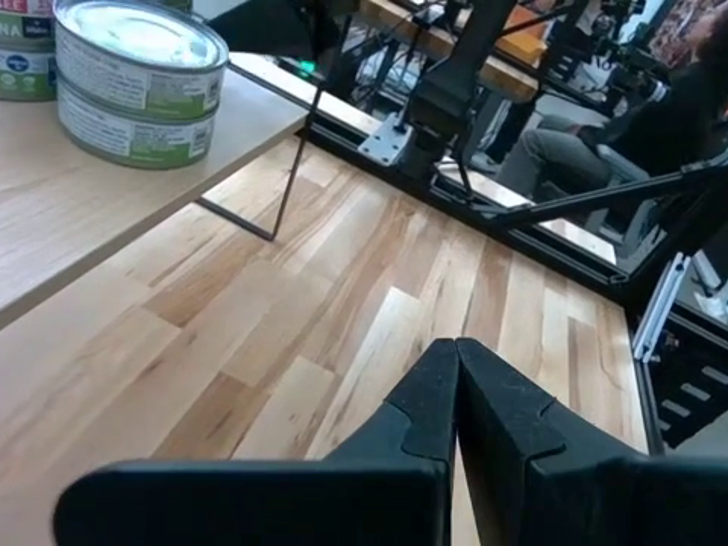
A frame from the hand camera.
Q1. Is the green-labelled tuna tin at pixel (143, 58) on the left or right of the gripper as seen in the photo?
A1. Looks like left.

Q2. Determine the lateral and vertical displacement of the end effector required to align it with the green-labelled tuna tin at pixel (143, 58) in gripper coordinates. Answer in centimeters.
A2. You'd move 14.7 cm to the left and 7.5 cm up.

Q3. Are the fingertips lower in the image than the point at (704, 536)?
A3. No.

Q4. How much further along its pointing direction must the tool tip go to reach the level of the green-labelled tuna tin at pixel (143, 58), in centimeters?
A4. Roughly 17.1 cm ahead of the tips.

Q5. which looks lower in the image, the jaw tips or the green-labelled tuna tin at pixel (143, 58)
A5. In the image, the jaw tips appear lower than the green-labelled tuna tin at pixel (143, 58).

